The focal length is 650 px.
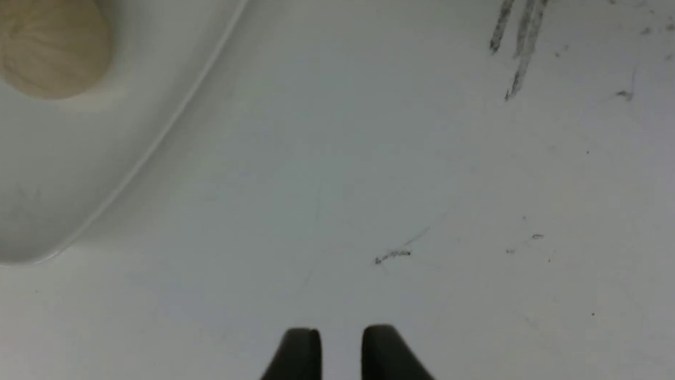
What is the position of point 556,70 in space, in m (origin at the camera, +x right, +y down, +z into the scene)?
(0.096, -0.052, 0.295)

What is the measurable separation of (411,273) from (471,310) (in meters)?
0.031

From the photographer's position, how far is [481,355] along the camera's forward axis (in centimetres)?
29.0

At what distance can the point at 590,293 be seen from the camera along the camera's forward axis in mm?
289

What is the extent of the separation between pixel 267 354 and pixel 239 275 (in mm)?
38

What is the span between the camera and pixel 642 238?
0.946 feet

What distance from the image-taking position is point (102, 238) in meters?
0.304

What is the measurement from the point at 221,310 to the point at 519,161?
0.150 metres

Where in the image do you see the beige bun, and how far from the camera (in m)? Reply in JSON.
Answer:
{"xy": [47, 37], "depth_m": 0.269}

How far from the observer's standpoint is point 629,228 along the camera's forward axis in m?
0.289

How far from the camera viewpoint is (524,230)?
0.292 metres

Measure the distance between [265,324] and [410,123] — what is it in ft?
0.370

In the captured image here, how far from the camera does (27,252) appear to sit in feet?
0.997

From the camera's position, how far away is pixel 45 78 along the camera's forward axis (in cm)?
27.4

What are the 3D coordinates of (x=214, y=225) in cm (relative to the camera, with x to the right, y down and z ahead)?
(-5.7, 1.6, 30.2)
